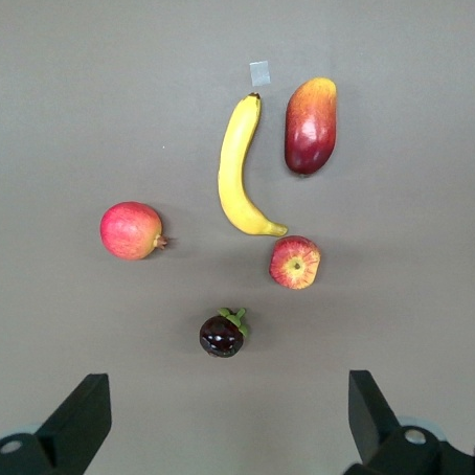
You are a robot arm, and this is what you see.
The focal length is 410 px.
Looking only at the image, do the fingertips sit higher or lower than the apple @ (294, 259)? lower
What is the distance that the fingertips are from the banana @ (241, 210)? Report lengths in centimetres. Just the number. 37.5
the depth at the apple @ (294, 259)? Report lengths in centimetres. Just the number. 50.9
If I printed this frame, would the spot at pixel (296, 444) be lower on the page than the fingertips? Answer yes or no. yes
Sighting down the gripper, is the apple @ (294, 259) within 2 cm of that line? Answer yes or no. no
